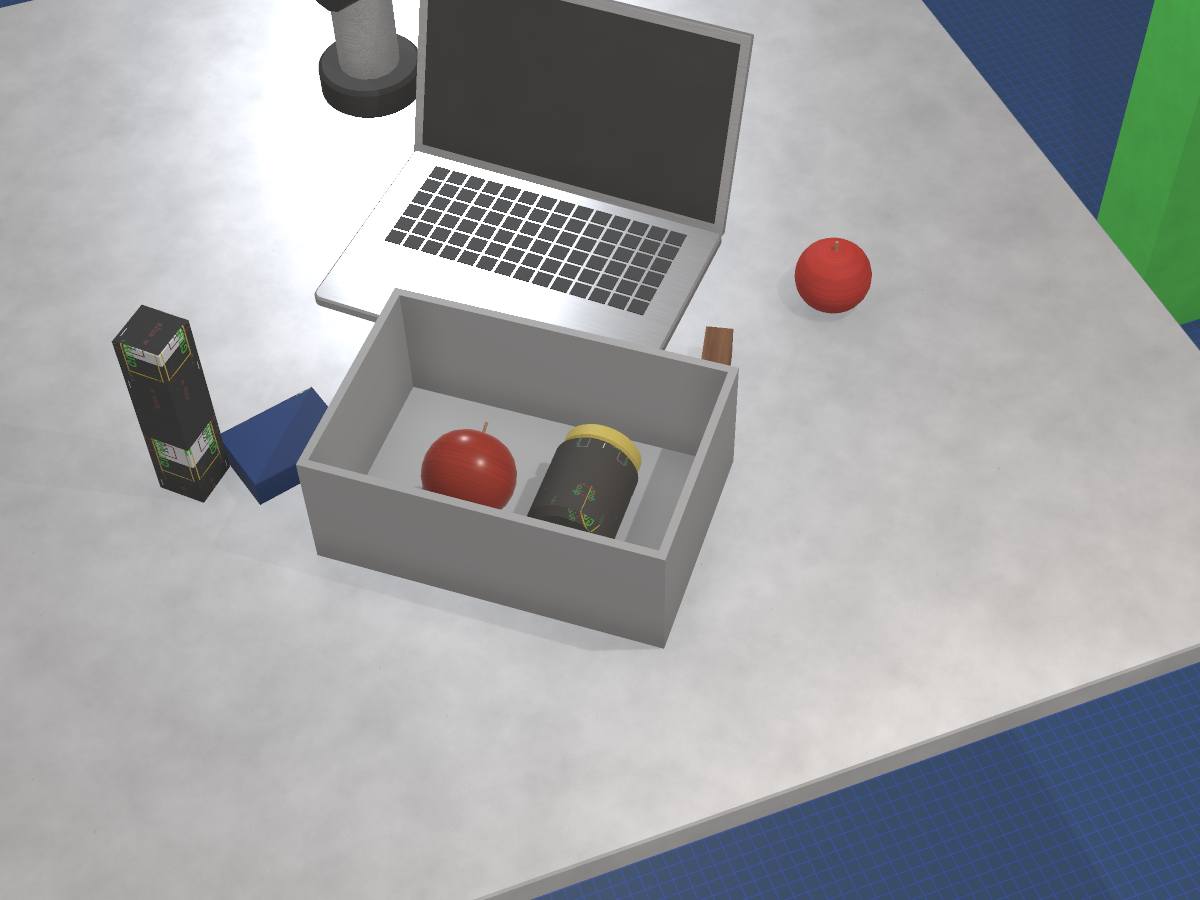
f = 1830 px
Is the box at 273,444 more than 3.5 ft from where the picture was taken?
yep
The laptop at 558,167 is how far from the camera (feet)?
5.7 ft
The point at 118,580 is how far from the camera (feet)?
4.9 ft
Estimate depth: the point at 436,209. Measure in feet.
5.7 ft
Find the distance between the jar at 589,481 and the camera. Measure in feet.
4.8 ft
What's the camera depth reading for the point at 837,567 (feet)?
4.9 ft
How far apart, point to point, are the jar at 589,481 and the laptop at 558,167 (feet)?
1.4 ft
